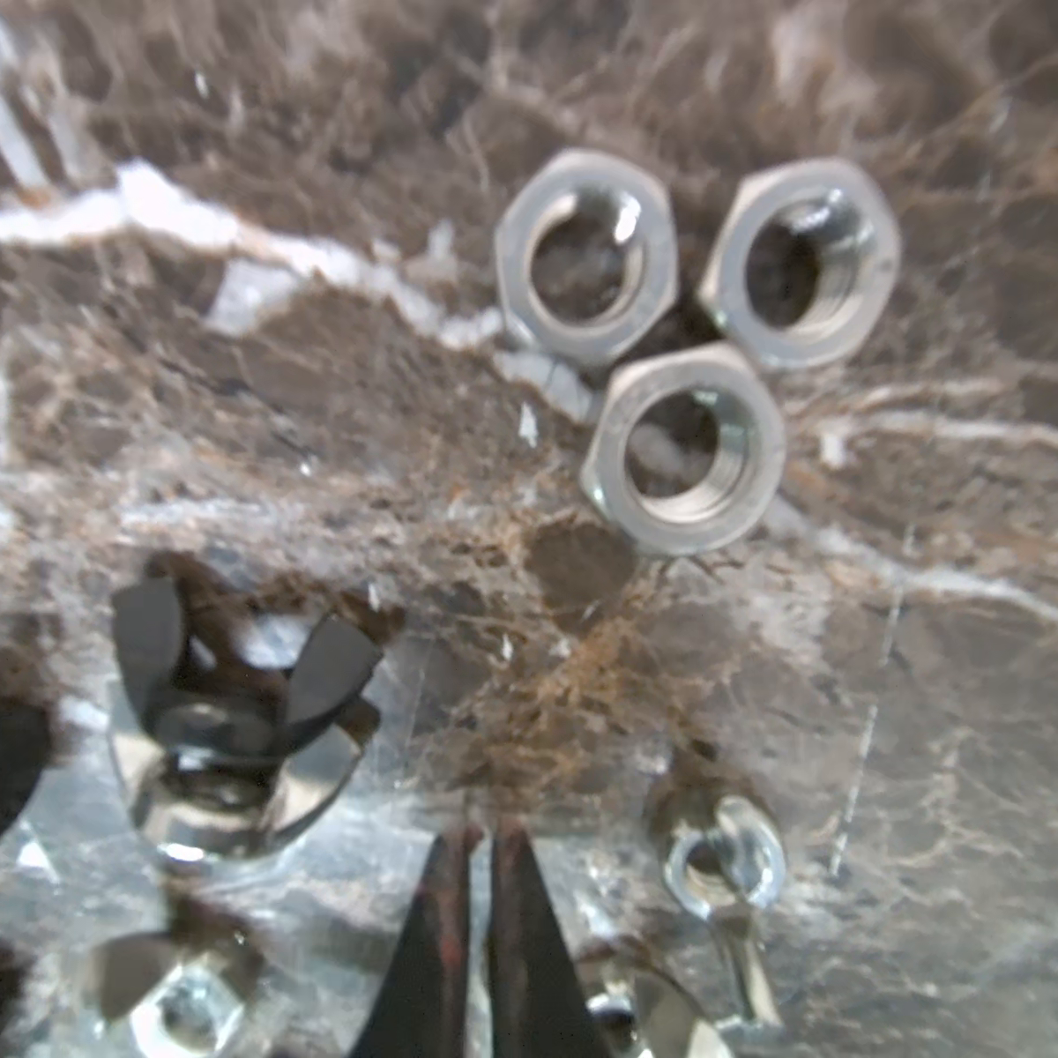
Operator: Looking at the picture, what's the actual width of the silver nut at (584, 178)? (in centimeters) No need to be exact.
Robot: 2 centimeters.
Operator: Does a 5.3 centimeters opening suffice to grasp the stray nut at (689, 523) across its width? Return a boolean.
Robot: True
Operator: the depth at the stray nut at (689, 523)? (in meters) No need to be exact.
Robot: 0.08 meters.
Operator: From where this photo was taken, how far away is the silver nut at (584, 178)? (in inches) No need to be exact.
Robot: 3 inches.
